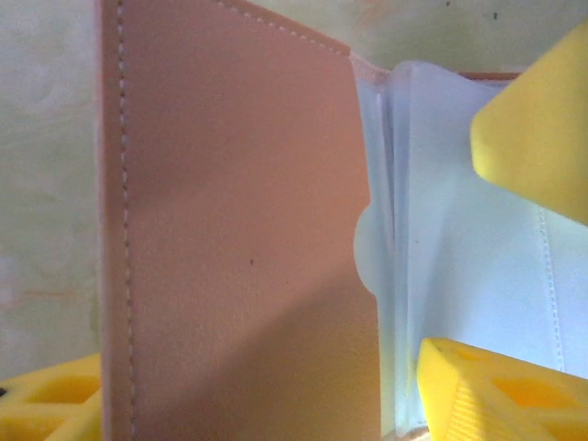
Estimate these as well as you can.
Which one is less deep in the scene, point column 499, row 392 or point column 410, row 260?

Going with point column 499, row 392.

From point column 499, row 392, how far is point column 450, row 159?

Just about 6.0 centimeters.

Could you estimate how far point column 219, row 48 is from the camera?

7.0 centimeters, roughly.

